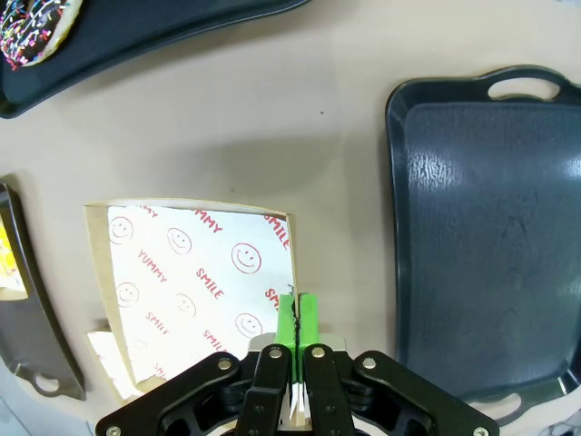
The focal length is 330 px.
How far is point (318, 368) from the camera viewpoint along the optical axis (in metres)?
0.093

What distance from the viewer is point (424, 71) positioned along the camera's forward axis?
25.6 centimetres

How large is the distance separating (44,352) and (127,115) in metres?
0.466

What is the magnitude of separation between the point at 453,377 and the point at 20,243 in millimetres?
596

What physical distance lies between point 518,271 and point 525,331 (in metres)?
0.085

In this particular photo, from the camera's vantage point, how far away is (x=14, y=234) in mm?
345

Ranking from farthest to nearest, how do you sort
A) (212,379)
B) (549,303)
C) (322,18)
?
(549,303), (322,18), (212,379)

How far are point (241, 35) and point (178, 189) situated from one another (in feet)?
0.537

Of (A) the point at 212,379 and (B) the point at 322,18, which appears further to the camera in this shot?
(B) the point at 322,18

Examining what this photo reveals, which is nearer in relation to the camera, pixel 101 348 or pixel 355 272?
pixel 355 272

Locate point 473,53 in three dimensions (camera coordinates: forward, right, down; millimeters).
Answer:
(242, 168, -159)

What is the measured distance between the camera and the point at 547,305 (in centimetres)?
29.0

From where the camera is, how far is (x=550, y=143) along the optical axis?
0.246m

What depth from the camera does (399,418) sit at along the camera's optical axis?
0.082 metres

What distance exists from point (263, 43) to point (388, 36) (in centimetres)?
11.4

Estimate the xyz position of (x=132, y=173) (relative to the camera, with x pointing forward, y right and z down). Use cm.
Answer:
(32.3, -17.2, -5.6)

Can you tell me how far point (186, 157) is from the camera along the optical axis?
0.309 m

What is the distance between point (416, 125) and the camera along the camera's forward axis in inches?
10.51

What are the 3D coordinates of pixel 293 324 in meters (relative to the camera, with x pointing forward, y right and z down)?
(0.123, 0.001, 0.039)

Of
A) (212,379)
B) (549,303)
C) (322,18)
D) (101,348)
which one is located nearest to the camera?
(212,379)

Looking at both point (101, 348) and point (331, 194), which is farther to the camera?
point (101, 348)

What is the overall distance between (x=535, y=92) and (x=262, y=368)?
0.328m

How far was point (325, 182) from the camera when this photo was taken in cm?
29.7
